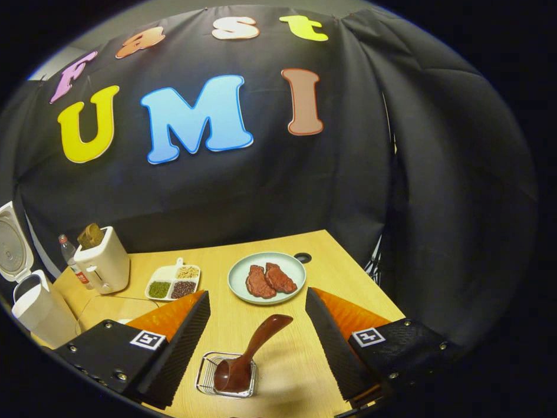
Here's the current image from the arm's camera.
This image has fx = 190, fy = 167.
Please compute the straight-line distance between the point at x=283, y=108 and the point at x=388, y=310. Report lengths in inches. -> About 28.4 inches
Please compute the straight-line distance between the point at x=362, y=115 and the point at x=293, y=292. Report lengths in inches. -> About 28.8 inches
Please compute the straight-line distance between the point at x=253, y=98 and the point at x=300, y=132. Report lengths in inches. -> About 8.3 inches
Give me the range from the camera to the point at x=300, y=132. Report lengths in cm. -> About 61.0 centimeters
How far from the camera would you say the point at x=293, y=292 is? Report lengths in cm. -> About 38.3 centimeters
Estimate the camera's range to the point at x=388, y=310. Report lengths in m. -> About 0.308 meters
